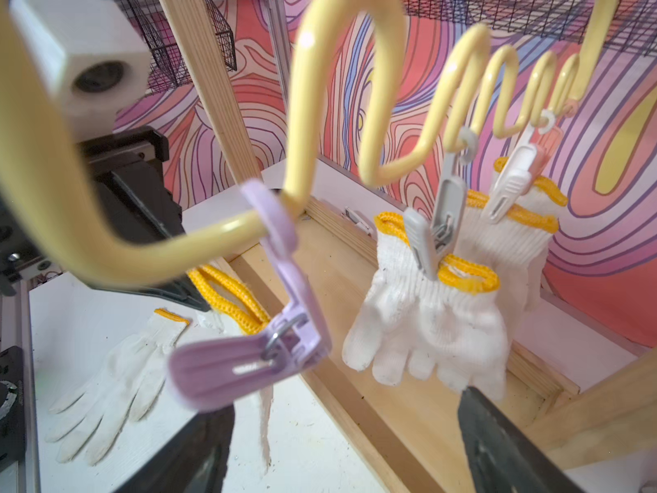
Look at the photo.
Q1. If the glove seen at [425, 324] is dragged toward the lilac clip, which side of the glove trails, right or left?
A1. right

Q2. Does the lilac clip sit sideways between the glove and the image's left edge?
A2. yes

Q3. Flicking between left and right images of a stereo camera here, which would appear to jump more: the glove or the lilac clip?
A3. the lilac clip

